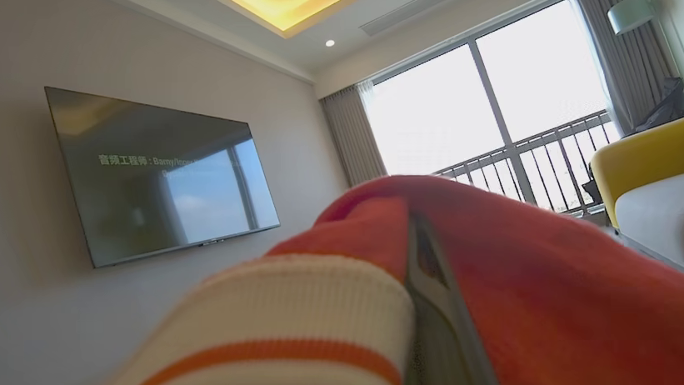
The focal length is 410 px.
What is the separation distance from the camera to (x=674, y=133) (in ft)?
6.55

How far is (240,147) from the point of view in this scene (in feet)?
8.35

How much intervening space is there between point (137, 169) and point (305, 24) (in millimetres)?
1815

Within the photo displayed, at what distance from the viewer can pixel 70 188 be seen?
167.8cm

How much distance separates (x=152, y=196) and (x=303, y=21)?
1.87 metres

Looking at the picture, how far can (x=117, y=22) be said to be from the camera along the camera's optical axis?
2.19 meters

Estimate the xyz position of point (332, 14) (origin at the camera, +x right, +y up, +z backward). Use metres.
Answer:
(-0.071, 1.360, -3.080)

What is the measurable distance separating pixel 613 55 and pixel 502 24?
36.29 inches

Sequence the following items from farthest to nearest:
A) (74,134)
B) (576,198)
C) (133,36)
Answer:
(576,198), (133,36), (74,134)

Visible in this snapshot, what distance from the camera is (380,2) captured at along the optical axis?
304.0cm

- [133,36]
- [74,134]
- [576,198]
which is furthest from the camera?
[576,198]

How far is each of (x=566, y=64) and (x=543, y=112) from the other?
1.414 ft

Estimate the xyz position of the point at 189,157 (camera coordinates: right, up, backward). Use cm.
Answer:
(-75.1, 18.2, -215.8)

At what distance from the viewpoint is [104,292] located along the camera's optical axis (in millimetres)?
1667

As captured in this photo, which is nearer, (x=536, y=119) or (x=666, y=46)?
(x=666, y=46)

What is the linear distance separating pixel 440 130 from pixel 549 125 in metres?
0.92

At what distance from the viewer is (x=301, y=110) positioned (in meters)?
3.52

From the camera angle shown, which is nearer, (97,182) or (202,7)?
(97,182)

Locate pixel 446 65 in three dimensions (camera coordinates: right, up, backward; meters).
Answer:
(0.938, 1.138, -3.531)

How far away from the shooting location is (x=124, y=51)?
2.17 m

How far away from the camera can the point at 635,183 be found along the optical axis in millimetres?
2138

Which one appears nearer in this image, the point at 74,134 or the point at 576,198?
the point at 74,134

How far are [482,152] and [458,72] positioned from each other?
73.9 centimetres
